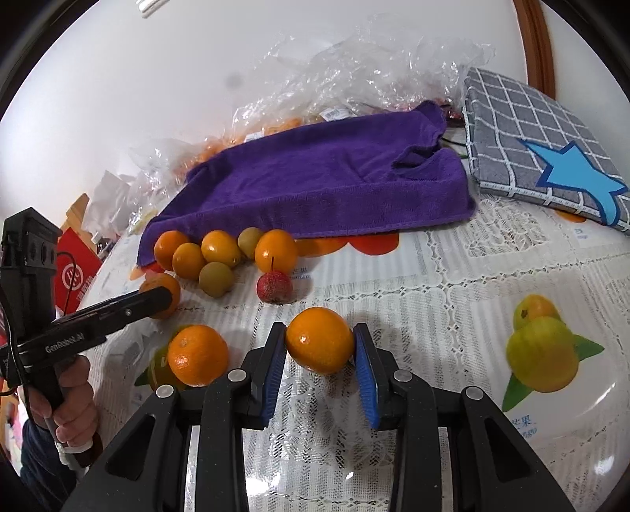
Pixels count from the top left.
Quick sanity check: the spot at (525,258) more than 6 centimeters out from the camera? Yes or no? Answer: yes
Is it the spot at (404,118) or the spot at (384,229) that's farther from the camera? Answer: the spot at (404,118)
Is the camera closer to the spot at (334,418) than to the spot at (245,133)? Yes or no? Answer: yes
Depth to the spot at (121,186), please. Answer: about 46.9 centimeters
